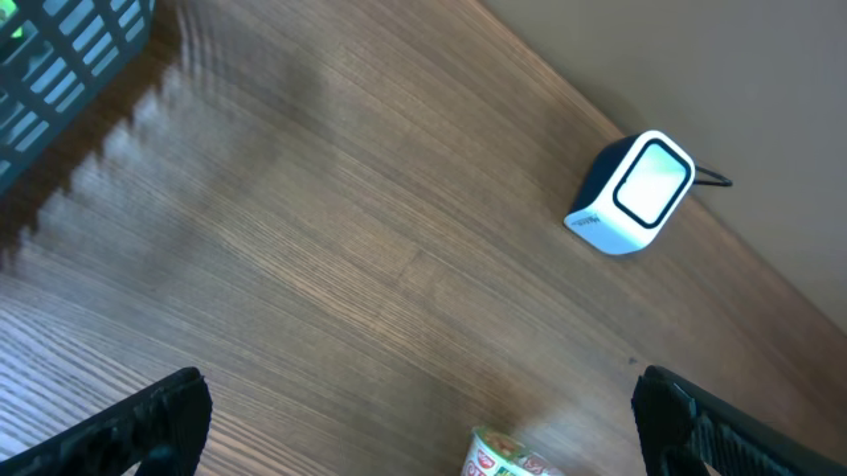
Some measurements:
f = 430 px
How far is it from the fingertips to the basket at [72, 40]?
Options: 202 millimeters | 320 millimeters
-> 320 millimeters
